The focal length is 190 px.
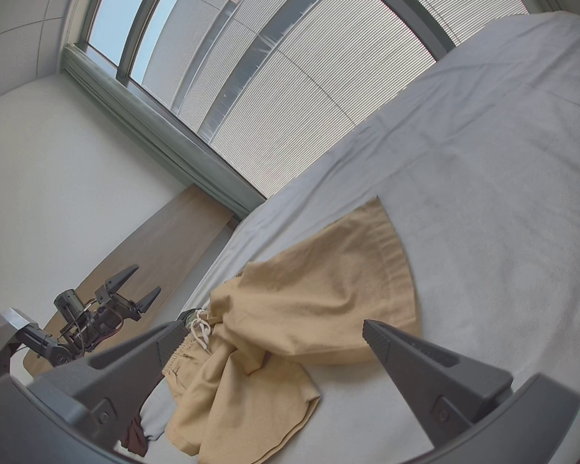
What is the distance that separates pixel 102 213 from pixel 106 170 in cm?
34.9

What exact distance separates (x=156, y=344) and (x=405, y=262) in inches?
8.16

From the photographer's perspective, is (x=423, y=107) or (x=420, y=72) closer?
(x=423, y=107)

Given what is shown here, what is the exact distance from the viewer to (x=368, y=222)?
0.849 ft

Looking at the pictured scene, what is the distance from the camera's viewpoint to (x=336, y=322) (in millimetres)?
178

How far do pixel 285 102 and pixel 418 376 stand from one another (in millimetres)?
1200

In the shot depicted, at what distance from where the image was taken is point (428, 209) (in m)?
0.197

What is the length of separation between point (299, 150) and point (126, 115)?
130.7 cm

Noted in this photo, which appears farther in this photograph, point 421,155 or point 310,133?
point 310,133

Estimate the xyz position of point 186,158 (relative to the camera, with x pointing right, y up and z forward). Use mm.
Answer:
(-688, 496, 1132)

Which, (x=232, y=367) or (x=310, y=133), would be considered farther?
(x=310, y=133)

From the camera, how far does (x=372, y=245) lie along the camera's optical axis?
0.746 feet

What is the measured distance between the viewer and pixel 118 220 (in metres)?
0.866

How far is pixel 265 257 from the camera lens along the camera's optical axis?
1.627 feet

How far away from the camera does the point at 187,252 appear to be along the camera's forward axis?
104.4cm

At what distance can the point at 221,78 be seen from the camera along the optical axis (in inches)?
36.90

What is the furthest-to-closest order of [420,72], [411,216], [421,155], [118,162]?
[118,162] > [420,72] > [421,155] > [411,216]

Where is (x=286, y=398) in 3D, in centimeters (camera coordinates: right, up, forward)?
(0.0, -16.9, 15.9)

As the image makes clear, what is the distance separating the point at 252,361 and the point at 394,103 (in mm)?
846

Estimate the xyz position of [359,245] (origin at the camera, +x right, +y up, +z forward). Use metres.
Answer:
(0.090, -0.018, 0.242)

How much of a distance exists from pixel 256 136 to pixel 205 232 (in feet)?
2.304

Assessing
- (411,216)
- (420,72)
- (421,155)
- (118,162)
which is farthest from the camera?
(118,162)

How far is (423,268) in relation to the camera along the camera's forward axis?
159mm
